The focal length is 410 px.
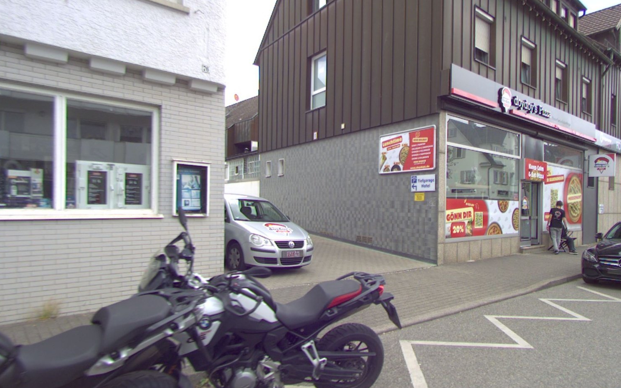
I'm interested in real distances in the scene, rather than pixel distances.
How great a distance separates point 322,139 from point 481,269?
7152mm

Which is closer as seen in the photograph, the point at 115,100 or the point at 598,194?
the point at 115,100

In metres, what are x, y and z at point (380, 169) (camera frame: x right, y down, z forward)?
(2.03, -0.68, 11.91)

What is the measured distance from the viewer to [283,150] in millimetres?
16898

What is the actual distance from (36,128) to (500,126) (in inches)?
460

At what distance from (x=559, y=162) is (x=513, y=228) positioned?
7.21m

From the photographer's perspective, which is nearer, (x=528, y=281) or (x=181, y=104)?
(x=181, y=104)

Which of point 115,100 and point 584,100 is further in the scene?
point 584,100

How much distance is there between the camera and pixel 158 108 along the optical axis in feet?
19.5

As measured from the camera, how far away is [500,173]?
52.6ft

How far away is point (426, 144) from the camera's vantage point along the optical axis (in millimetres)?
10465

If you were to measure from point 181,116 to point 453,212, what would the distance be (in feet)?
23.8

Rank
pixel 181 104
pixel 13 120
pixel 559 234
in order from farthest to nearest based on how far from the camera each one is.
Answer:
1. pixel 559 234
2. pixel 13 120
3. pixel 181 104

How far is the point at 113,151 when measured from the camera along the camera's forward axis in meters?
8.87

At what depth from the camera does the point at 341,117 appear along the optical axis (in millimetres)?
13460

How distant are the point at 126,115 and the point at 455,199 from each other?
784 cm

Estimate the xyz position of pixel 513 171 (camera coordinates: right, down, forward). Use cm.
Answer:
(647, -70, 1304)

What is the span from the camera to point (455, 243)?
10516mm

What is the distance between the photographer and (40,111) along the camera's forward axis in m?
7.89

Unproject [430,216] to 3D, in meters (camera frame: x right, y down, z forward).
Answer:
(3.04, 0.56, 10.34)

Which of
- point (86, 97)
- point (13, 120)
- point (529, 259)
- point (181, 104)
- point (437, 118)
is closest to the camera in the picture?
point (86, 97)

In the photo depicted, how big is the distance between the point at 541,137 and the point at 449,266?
716 cm

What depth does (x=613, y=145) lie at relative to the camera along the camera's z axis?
1818cm
